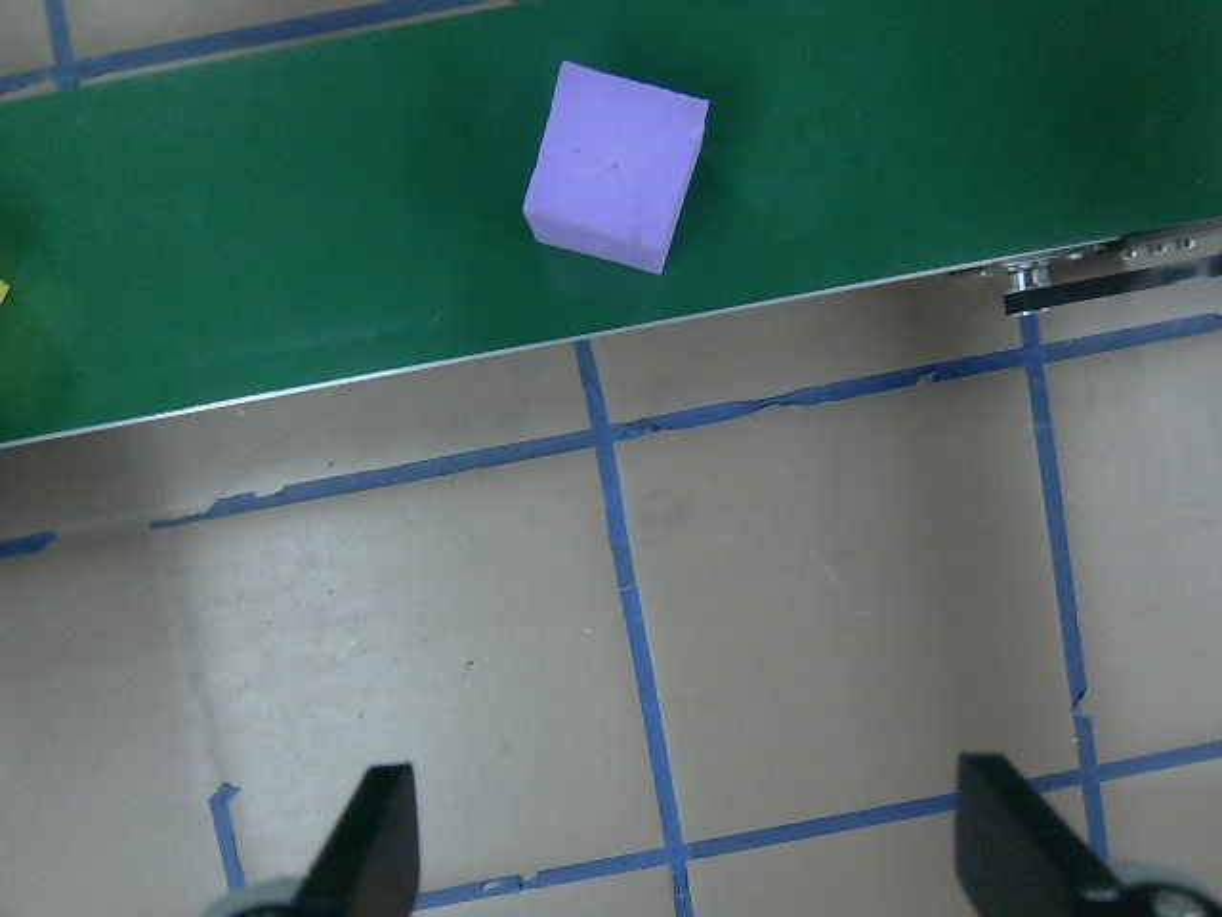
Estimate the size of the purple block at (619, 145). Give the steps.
Physical size ≈ 7.1 cm
Edge pixels: (590, 255), (636, 82)
Size in the image = √((636 - 590)² + (255 - 82)²) = 179 px
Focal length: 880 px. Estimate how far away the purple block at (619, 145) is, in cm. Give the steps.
Distance from the camera = focal length × physical size / size in the image = 880 × 7.1 / 179 = 34.9 cm
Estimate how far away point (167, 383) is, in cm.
39.1
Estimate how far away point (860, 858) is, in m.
0.503
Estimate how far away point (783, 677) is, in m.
0.493
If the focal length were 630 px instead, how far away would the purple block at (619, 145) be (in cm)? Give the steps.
Distance from the camera = focal length × physical size / size in the image = 630 × 7.1 / 179 = 25.0 cm
